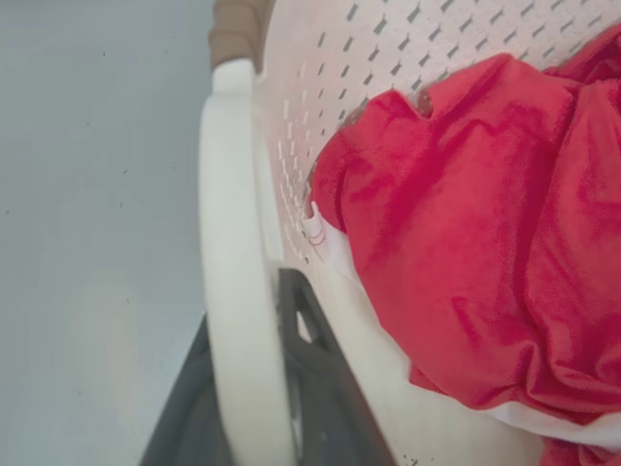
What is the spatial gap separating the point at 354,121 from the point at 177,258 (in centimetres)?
10.0

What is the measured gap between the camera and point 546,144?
19.7cm

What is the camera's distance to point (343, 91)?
0.171m

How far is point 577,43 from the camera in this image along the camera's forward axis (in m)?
0.198

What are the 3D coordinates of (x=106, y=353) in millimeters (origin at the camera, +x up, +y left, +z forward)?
(-55, 94, 204)

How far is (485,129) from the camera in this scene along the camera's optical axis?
0.651ft

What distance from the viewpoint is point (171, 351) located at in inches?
8.19

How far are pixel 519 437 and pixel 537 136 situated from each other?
12.2 cm

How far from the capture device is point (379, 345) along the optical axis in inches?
7.80

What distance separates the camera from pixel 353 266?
19.8 cm

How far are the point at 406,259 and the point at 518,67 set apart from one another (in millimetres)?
89

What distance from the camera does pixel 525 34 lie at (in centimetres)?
18.7

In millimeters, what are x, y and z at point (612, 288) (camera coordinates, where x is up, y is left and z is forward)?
(-21, -111, 177)

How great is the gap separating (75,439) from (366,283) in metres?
0.148

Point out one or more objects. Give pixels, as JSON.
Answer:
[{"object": "white handle", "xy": [232, 219]}]
